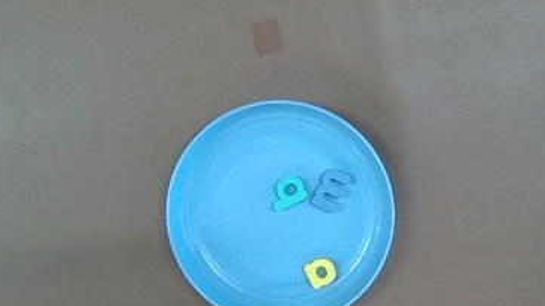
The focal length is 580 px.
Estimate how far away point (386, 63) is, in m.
0.510
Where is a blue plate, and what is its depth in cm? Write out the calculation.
Position in the image: (289, 266)
Endpoints: (167, 213), (394, 213)
Size in the image = 394 - 167 = 227 px
Actual size ≈ 19.7 cm
Distance from the camera = focal length · actual size / size in the image = 580 · 19.7 / 227 = 50.3 cm
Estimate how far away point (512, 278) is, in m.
0.530
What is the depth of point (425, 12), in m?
0.504
